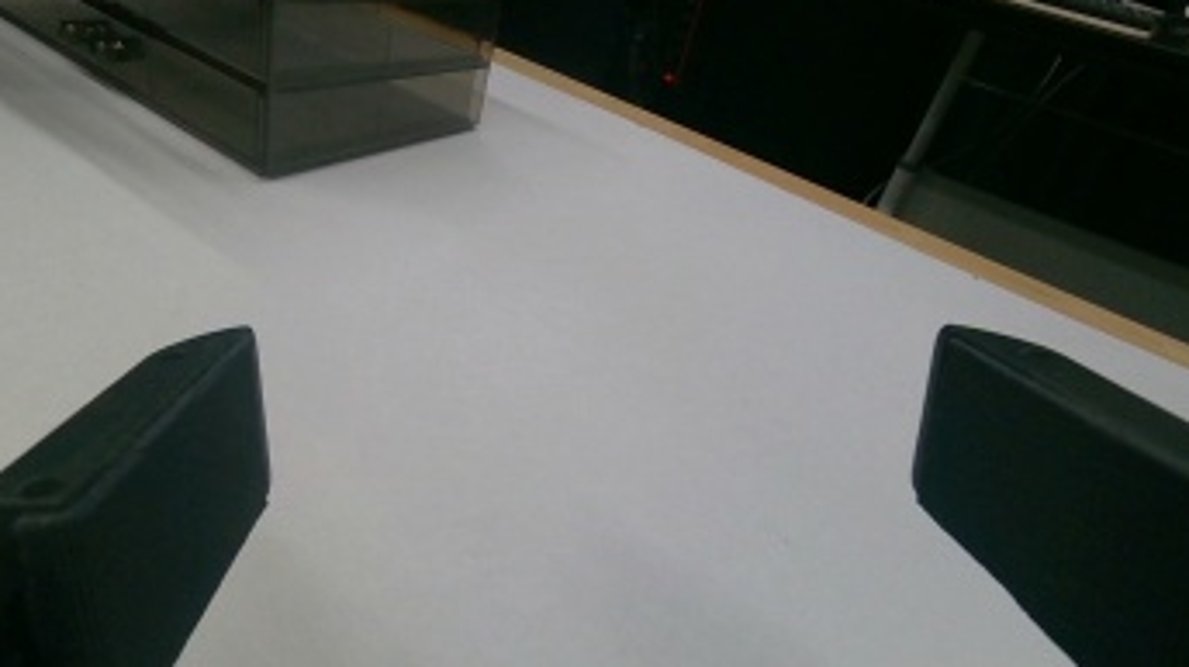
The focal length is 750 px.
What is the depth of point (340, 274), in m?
0.250
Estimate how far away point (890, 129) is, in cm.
169.9
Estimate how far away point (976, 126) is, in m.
1.596
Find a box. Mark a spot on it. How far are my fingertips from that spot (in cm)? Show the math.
Where the fingertips would meet: at (587, 355), depth ≈ 11.2 cm
Box: at (264, 15), depth ≈ 26.4 cm
Ahead = object depth - fingertip depth = 26.4 - 11.2 = 15.2 cm
Right of the fingertips ≈ -10.2 cm
Down from the fingertips ≈ -11.1 cm
Straight-line distance = √(ahead² + right² + down²) = √(15.2² + (-10.2)² + (-11.1)²) = 21.4 cm
